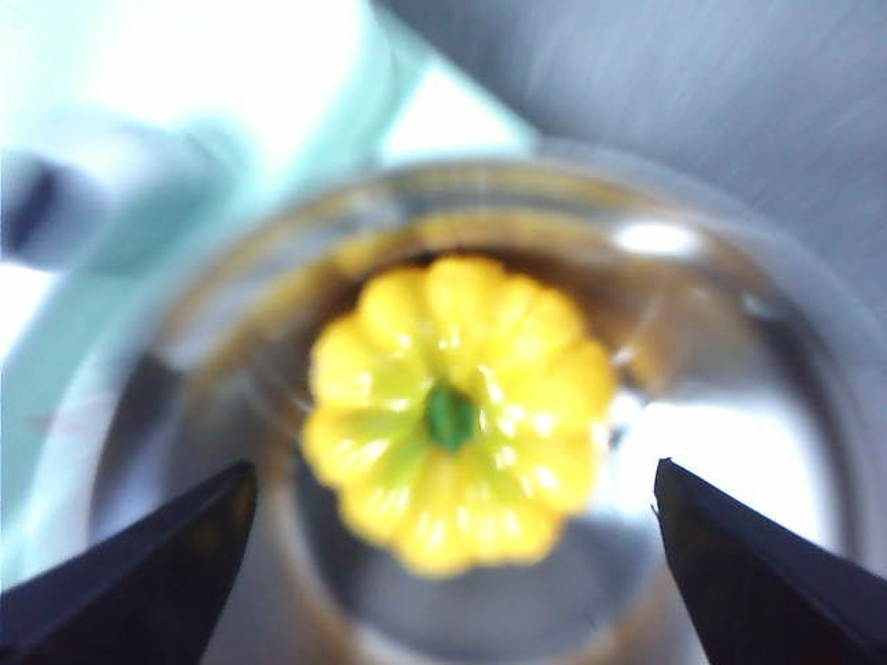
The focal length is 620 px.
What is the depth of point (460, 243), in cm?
13.9
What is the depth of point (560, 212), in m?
0.133
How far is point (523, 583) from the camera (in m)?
0.222
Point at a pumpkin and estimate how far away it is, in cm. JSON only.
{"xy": [456, 408], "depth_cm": 14.0}
